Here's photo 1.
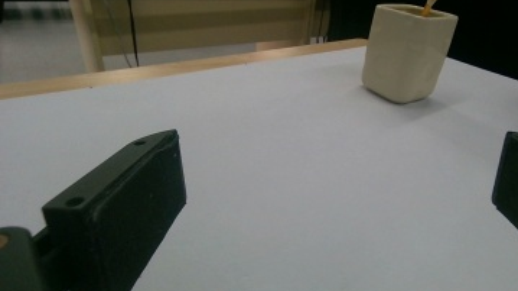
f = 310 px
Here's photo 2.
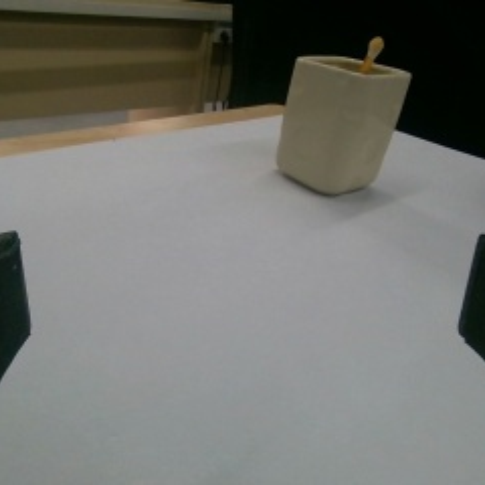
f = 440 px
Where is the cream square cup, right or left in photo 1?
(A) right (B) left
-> (A)
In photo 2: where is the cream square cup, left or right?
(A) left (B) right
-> (B)
